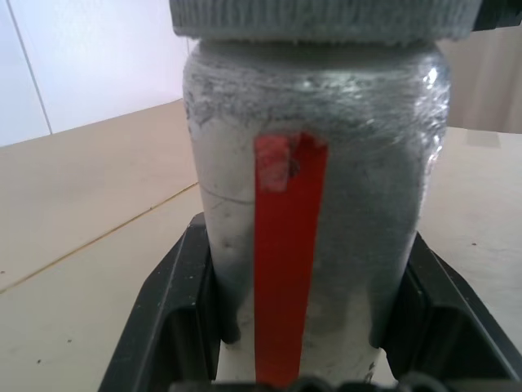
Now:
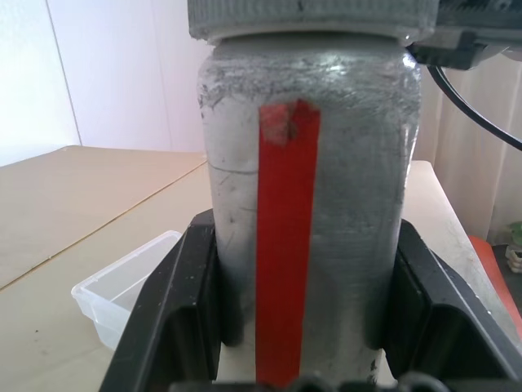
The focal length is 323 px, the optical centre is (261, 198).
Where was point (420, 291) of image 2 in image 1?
on the gripper
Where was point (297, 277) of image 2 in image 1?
moved
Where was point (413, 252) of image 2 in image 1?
on the gripper
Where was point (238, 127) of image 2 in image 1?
moved
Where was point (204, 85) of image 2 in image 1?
moved
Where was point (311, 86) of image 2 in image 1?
moved
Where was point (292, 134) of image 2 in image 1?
moved
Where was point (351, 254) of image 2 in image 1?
moved
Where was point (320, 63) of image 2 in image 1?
moved
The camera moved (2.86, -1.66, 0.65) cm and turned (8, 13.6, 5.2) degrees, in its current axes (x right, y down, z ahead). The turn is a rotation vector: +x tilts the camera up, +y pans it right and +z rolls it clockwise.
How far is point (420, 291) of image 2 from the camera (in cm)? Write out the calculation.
Match in image 1: it moves with the camera, so can't triangulate
Depth ≈ 6.0 cm
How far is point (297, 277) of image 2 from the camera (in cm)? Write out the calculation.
Match in image 1: it moved, so can't triangulate
Depth ≈ 6.1 cm
